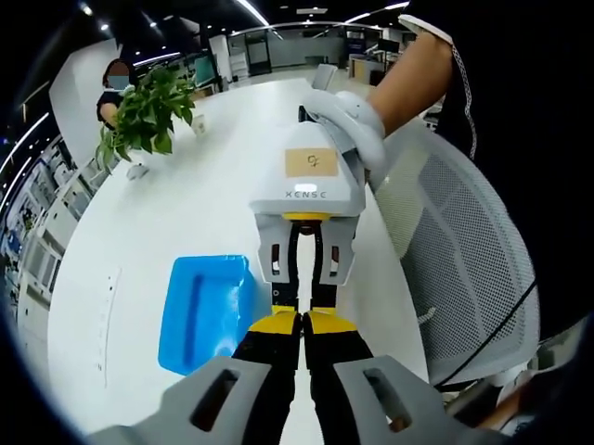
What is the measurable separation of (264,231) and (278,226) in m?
0.013

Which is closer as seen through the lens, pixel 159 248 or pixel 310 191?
pixel 310 191

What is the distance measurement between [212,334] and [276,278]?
0.537ft

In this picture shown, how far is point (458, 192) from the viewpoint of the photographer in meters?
0.228

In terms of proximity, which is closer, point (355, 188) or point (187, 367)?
point (355, 188)

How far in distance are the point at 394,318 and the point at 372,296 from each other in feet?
0.154

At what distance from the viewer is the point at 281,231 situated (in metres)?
0.158

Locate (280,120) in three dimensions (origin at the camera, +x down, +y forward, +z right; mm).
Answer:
(-378, 648, -76)

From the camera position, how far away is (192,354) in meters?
0.202

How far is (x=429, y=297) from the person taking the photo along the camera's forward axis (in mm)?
268

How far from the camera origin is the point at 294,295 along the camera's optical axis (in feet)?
0.538

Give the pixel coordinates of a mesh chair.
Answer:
[455,260]

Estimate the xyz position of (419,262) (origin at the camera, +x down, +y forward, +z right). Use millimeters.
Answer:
(73, 312, 218)

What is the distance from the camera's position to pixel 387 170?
0.371m

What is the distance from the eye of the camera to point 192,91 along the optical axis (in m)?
0.438

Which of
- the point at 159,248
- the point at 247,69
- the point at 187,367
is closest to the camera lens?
the point at 187,367

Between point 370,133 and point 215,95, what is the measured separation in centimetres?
172.0

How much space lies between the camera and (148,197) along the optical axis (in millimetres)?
447
